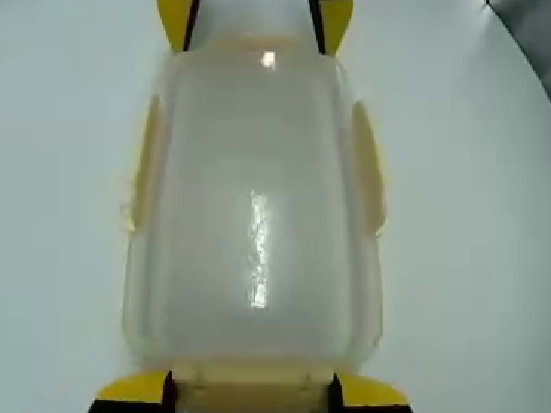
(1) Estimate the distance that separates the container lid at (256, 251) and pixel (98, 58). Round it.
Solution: 20cm
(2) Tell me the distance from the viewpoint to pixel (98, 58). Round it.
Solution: 19cm
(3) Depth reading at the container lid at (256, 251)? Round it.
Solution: 13cm
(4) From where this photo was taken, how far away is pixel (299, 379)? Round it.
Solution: 10cm
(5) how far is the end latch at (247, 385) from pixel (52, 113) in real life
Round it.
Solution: 21cm
